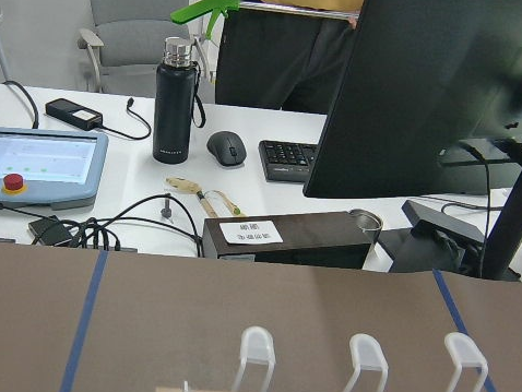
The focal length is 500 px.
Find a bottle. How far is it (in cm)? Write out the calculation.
Location: (175, 97)
Edge pixels: (171, 163), (178, 38)
Apparent span = sqrt((178 - 171)**2 + (163 - 38)**2) = 125 px
Physical span ~ 22.9 cm
Distance = focal length * physical span / apparent span = 500 * 22.9 / 125 = 91.6 cm
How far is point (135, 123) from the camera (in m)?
1.094
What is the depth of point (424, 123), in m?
0.627
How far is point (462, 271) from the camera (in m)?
0.752
